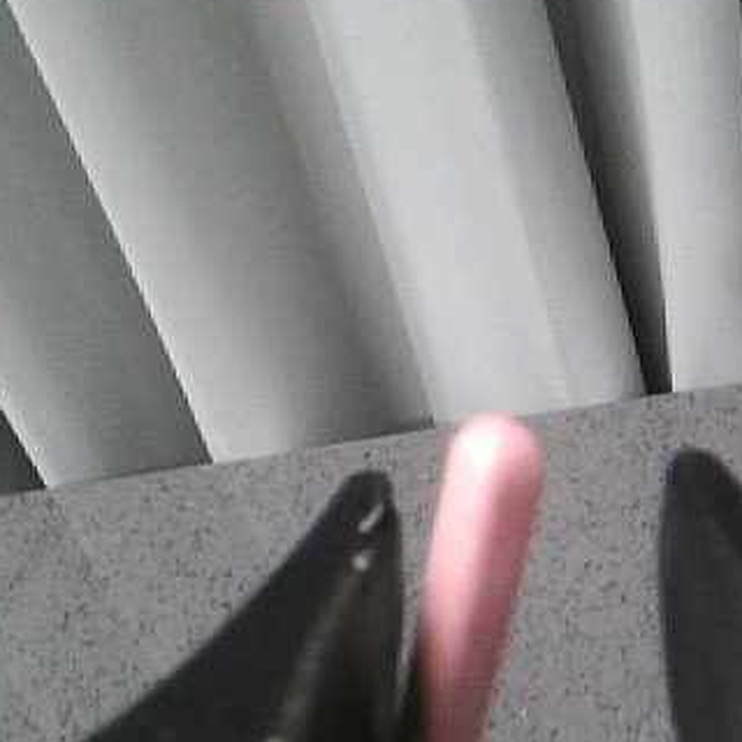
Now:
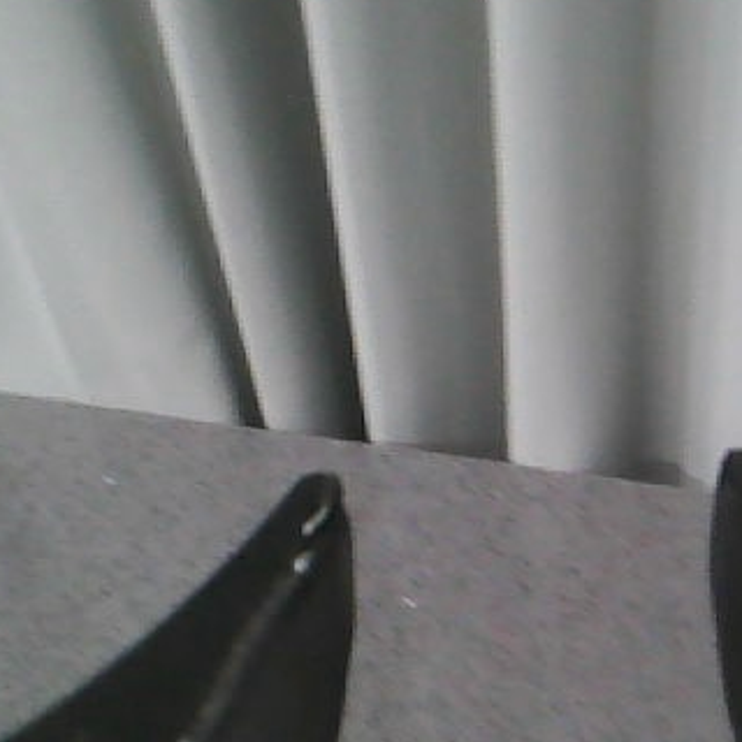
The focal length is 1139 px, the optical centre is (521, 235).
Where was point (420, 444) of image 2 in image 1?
[112, 484]
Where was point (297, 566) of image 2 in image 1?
on the gripper
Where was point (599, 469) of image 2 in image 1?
[325, 449]
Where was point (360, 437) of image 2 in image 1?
[47, 500]
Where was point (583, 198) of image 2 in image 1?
[182, 111]
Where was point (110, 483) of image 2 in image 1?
out of view
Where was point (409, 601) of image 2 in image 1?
[81, 676]
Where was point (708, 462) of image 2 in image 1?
[450, 403]
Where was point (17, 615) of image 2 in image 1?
out of view
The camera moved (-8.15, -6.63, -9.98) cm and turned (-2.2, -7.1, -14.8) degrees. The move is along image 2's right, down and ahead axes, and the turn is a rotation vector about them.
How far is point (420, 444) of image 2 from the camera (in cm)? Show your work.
In image 1: (112, 484)
Lens distortion: small
With the camera's turn undone = (112, 484) rotated by (2.2, 7.1, 14.8) degrees = (224, 341)
Shift in x = 224 − 420 = -196 px
Pixels from centre = 224 − 521 = -297 px
Depth = (focal length × move right − pixels from centre × move ahead) ÷ shift = (1139 × (-8.15) − (-297) × (-9.98)) ÷ (-196) = (-9282.85 − 2964.06) ÷ (-196) = -12246.91 ÷ (-196) = 62.5 cm
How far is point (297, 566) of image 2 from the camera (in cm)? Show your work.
In image 1: it moves with the camera, so can't triangulate
Depth ≈ 9.1 cm
